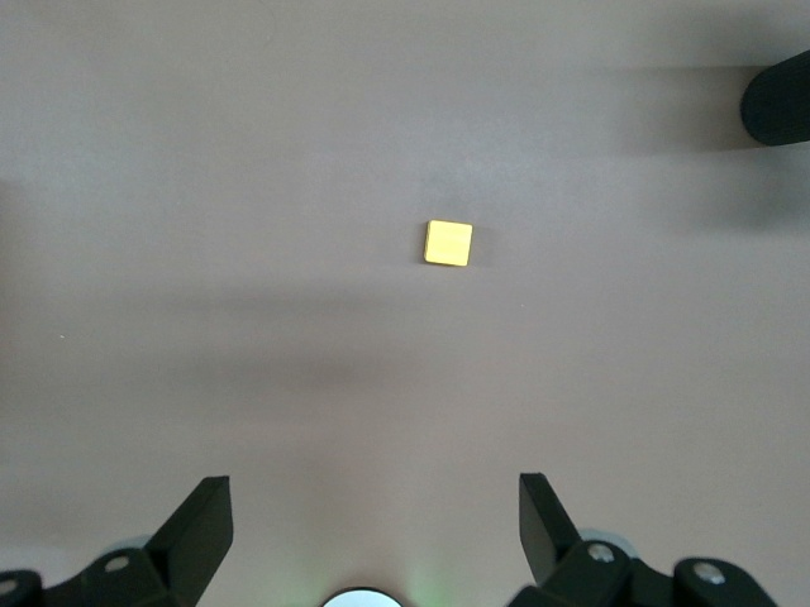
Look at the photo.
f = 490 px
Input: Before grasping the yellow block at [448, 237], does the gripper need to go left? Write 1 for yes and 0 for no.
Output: 0
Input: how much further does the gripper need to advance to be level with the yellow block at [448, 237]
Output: approx. 43.0 cm
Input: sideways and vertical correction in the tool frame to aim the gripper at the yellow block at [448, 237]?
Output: right by 6.3 cm, then up by 9.2 cm
